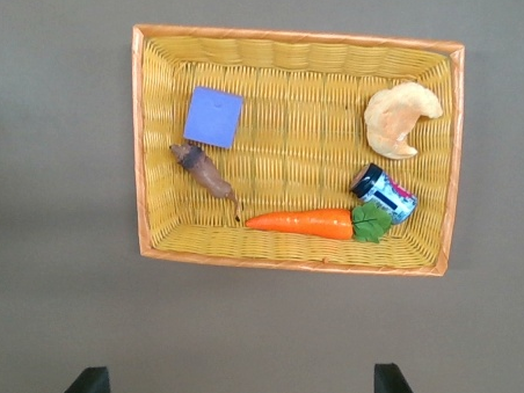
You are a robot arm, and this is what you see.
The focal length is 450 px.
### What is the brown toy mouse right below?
It is right below a flat blue square.

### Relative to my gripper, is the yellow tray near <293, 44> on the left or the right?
right

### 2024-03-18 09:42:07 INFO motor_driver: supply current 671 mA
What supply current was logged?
671 mA

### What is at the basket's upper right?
It is a pale, croissant-shaped item.

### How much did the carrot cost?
I can't tell its price from the photo.

